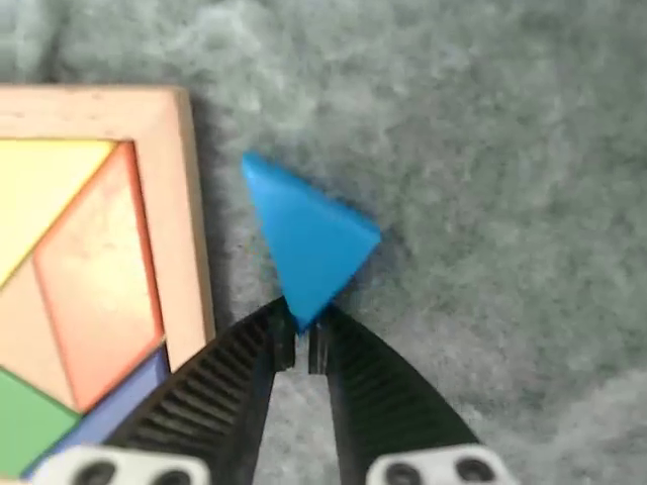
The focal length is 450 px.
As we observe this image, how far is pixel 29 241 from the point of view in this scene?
10.5 cm

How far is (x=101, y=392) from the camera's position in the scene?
0.400 feet

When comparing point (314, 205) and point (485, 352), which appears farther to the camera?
point (485, 352)

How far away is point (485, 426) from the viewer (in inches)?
5.27

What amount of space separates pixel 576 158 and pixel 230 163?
77mm

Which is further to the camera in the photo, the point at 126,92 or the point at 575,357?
the point at 575,357

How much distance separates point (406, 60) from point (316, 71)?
0.061 feet

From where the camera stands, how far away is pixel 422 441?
8.2cm

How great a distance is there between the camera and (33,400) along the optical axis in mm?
122

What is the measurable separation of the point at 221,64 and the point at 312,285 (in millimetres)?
52

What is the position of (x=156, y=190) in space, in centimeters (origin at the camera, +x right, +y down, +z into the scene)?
(-3.8, -1.1, 9.9)

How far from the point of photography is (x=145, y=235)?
0.343 feet

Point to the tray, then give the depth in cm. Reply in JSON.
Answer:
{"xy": [187, 202], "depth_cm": 10.0}

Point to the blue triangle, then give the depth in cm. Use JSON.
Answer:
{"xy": [308, 244], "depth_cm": 10.4}

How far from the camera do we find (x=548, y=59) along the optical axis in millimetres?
93

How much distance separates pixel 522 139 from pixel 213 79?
2.67 inches

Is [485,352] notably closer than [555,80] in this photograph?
No

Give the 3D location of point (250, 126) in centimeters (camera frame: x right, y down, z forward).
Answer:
(-1.8, -2.6, 10.0)

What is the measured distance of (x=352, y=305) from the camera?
0.12m
